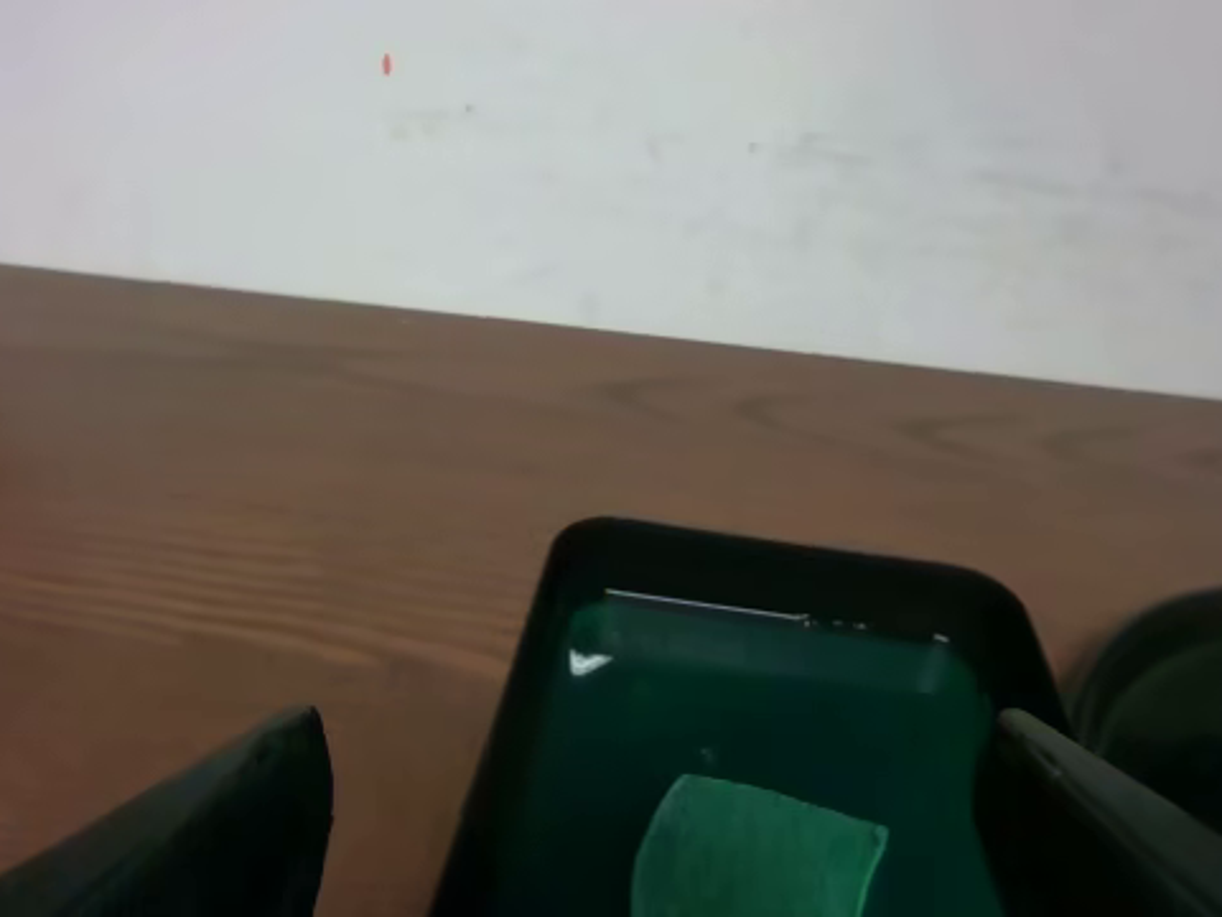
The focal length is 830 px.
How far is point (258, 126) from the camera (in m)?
0.558
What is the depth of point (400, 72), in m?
0.535
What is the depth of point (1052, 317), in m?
0.596
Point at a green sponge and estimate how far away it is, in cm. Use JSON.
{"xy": [747, 852], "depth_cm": 23.3}
